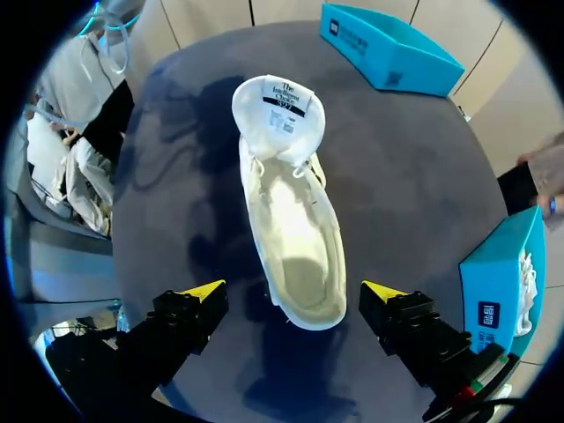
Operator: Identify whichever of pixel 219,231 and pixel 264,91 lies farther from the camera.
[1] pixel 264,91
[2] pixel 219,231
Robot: 2
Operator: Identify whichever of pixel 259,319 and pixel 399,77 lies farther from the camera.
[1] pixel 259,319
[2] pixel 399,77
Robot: 2
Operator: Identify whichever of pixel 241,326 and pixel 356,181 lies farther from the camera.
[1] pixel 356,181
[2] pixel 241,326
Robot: 1
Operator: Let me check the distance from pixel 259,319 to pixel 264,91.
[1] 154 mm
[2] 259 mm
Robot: 2
